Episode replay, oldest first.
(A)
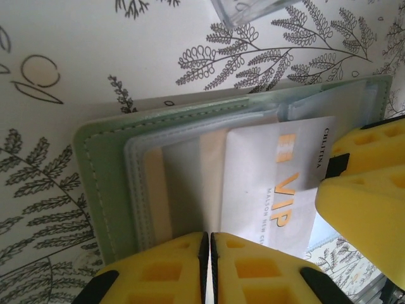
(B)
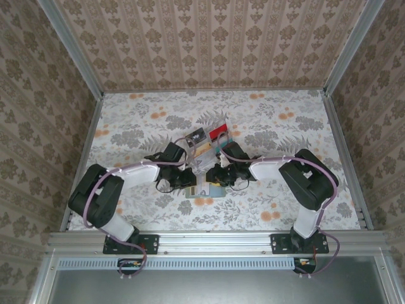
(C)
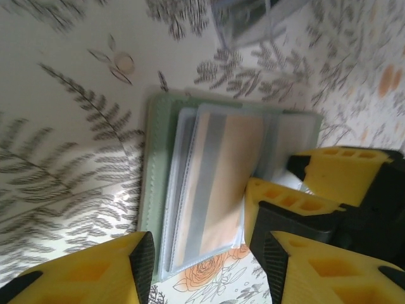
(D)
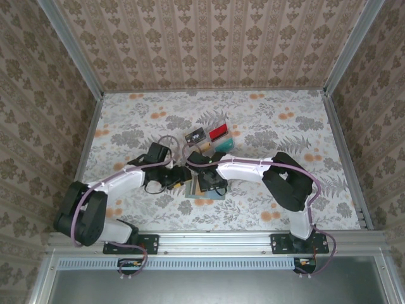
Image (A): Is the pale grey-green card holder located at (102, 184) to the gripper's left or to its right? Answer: Left.
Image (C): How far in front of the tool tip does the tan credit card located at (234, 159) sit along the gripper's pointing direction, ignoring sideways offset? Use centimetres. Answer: 5.9cm.
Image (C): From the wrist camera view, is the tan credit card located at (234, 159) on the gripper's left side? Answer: No.
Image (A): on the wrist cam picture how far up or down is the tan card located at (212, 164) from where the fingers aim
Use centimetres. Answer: Up 3.0cm.
